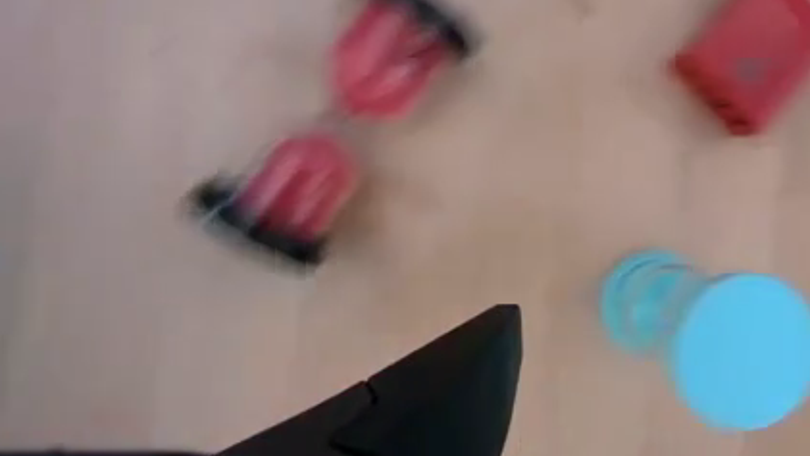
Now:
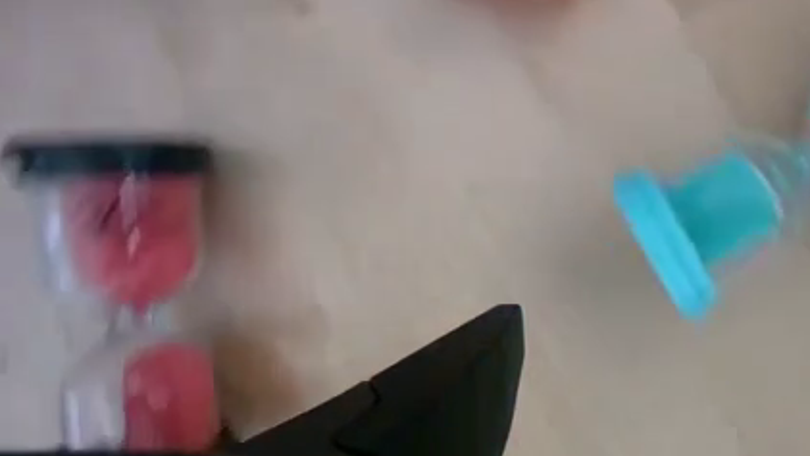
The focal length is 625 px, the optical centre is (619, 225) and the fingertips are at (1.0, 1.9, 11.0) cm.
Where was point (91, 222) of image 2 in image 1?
[385, 41]
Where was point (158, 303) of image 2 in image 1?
[364, 118]
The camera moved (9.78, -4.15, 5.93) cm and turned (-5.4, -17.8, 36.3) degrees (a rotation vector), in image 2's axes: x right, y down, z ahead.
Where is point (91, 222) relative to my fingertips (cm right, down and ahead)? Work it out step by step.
Same point in image 1: (385, 41)
Lens distortion: small
Without the rotation = (385, 41) rotated by (5.4, 17.8, -36.3) degrees = (500, 105)
Disparity in x = 500 - 91 = 409 px
Pixels from centre = 500 - 619 = -119 px
Depth = (focal length * move right - pixels from centre * move ahead) / disparity = (625 * 9.78 - (-119) * 5.93) / 409 = (6112.5 - (-705.67)) / 409 = 6818.17 / 409 = 16.7 cm
Right of the camera: about -14.3 cm
Down from the camera: about -0.1 cm
Offset = (right, down, depth) - fingertips = (-14.3, -0.1, 16.7) - (1.0, 1.9, 11.0) = (-15.3, -2.0, 5.7) cm
Between the fingers? no
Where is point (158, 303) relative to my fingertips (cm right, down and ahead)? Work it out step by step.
Same point in image 1: (364, 118)
Lens distortion: small
Without the rotation = (364, 118) rotated by (5.4, 17.8, -36.3) degrees = (529, 175)
Disparity in x = 529 - 158 = 371 px
Pixels from centre = 529 - 619 = -90 px
Depth = (focal length * move right - pixels from centre * move ahead) / disparity = (625 * 9.78 - (-90) * 5.93) / 371 = (6112.5 - (-533.7)) / 371 = 6646.2 / 371 = 17.9 cm
Right of the camera: about -13.4 cm
Down from the camera: about 2.2 cm
Offset = (right, down, depth) - fingertips = (-13.4, 2.2, 17.9) - (1.0, 1.9, 11.0) = (-14.4, 0.3, 6.9) cm
Between the fingers? no
